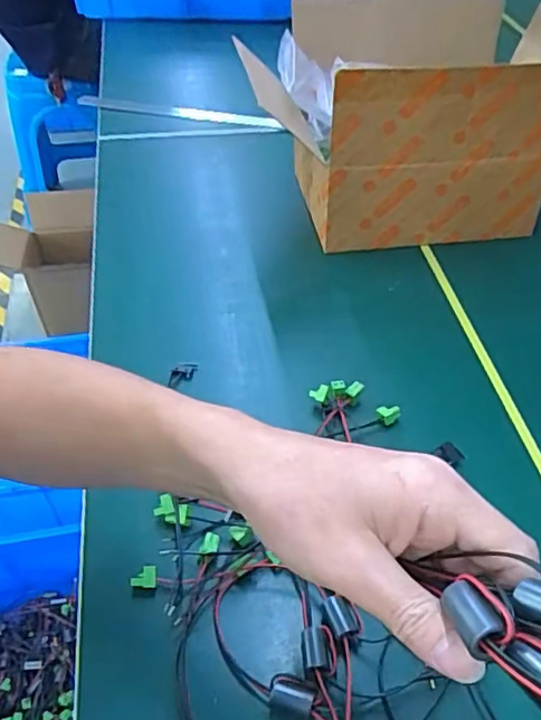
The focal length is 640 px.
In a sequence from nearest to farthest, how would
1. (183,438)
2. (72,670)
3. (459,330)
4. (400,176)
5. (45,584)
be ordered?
(183,438) → (459,330) → (400,176) → (72,670) → (45,584)

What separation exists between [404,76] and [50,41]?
1.392 meters

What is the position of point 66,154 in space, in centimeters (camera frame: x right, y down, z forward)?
(-68.2, -67.8, 237.0)

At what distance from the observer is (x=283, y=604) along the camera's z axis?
0.464 m

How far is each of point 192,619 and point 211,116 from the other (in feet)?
2.679

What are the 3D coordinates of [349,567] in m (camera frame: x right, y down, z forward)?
(0.032, 0.084, 0.249)

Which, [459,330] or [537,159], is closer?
[459,330]

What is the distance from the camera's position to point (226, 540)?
19.55 inches

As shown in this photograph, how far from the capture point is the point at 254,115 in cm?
105.6

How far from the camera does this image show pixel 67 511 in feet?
3.811

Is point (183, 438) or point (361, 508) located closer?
point (361, 508)

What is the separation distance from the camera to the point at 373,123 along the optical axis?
0.684m

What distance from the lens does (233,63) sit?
1.241m

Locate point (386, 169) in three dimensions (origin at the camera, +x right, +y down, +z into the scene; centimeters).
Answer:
(12.8, -20.3, 72.6)

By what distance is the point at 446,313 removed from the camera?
689 mm

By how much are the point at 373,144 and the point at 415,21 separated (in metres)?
0.263

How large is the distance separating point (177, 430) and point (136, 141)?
2.693ft

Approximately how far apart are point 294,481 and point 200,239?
0.602m

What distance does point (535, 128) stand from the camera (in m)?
0.709

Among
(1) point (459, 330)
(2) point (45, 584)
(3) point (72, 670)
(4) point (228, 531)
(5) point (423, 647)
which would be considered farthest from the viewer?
(2) point (45, 584)

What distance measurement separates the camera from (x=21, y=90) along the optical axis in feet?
6.335

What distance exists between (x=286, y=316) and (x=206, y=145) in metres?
0.411

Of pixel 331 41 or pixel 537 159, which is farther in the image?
pixel 331 41
